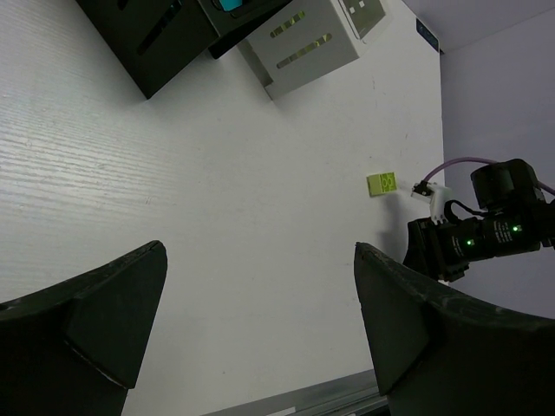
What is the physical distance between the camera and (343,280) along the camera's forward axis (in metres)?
0.489

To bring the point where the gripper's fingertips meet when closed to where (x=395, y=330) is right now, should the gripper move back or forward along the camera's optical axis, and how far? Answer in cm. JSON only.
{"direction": "back", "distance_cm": 5.0}

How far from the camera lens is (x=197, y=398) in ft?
1.079

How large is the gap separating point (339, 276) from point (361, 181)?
157 millimetres

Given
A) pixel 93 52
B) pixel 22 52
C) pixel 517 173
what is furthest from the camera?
pixel 517 173

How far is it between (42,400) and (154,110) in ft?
0.969

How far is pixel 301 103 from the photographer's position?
0.462 metres

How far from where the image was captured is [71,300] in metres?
0.082

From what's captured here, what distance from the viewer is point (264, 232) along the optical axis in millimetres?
402

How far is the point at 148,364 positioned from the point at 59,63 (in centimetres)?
26.7

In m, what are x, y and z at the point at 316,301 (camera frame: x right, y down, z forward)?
(0.059, 0.118, 0.447)

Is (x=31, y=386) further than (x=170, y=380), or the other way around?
(x=170, y=380)

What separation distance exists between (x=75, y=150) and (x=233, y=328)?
0.752ft

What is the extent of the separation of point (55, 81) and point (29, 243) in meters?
0.132

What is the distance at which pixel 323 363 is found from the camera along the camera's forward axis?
1.466 ft

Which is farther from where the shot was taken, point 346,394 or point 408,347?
point 346,394

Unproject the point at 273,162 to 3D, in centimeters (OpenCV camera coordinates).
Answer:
(0.3, -6.0, 42.0)

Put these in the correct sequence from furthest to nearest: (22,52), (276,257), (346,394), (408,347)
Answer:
(346,394)
(276,257)
(22,52)
(408,347)

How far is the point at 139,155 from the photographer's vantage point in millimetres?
313

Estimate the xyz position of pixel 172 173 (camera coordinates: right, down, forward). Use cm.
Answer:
(-9.7, -3.7, 33.3)

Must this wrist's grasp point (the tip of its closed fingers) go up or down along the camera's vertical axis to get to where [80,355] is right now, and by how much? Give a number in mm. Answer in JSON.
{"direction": "down", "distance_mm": 19}

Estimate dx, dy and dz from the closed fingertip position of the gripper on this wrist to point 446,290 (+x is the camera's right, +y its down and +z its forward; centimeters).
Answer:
(5.2, 0.5, -5.9)

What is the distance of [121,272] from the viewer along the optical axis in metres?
0.105

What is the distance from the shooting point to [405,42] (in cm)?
68.2

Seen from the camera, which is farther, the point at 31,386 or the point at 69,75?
the point at 69,75

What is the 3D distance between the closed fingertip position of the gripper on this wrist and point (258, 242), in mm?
246

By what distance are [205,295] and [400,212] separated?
1.330 ft
